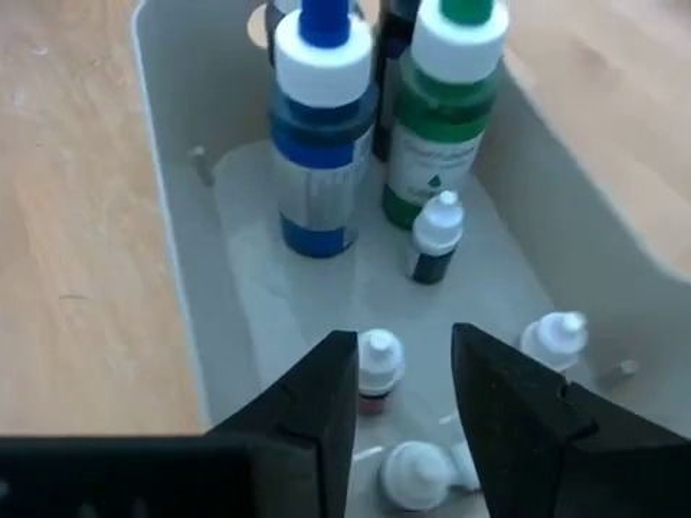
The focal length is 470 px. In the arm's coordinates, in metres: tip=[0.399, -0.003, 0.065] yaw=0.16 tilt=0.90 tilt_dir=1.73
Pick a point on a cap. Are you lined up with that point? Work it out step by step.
Cap: at (462, 26)
Spot straight below the gripper: (391, 405)
Error right in the image ≈ 0.018 m
Error up in the image ≈ 0.089 m
Image right, in the arm's axes = (cos(yaw), sin(yaw)) = (cos(0.16), sin(0.16)) = (0.987, 0.159)
Image up, in the arm's axes = (-sin(yaw), cos(yaw)) = (-0.159, 0.987)
Move = error right × image right + error up × image up = 0.018 × (0.987, 0.159) + 0.089 × (-0.159, 0.987) = (0.004, 0.091) m
New position = tip + move = (0.399, -0.003) + (0.004, 0.091) = (0.403, 0.088) m
Length of the move = √(0.004² + 0.091²) = 0.091 m
Lined up (within 0.02 m)? 0.091 ≥ 0.02, so no
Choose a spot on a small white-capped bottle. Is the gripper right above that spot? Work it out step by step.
Small white-capped bottle: at (554, 337)
Spot straight below the gripper: (391, 405)
Error right in the image ≈ 0.050 m
Error up in the image ≈ 0.015 m
Image right, in the arm's axes = (cos(yaw), sin(yaw)) = (cos(0.16), sin(0.16)) = (0.987, 0.159)
Image up, in the arm's axes = (-sin(yaw), cos(yaw)) = (-0.159, 0.987)
Move = error right × image right + error up × image up = 0.050 × (0.987, 0.159) + 0.015 × (-0.159, 0.987) = (0.047, 0.023) m
New position = tip + move = (0.399, -0.003) + (0.047, 0.023) = (0.446, 0.020) m
Length of the move = √(0.047² + 0.023²) = 0.052 m
Lined up (within 0.02 m)? 0.052 ≥ 0.02, so no
